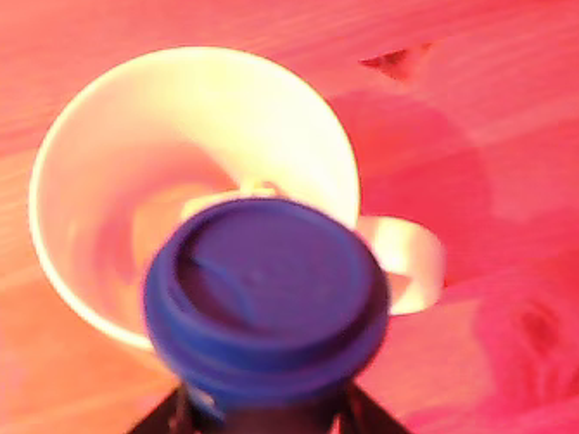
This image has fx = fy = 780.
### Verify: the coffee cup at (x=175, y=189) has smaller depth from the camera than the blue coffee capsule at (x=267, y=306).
no

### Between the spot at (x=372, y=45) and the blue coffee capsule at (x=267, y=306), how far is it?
22.4 centimeters

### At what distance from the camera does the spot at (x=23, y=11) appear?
29.4 centimeters

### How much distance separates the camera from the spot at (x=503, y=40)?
30.5 centimeters

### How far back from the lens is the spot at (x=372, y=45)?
30.0 centimeters

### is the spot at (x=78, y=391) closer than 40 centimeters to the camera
yes

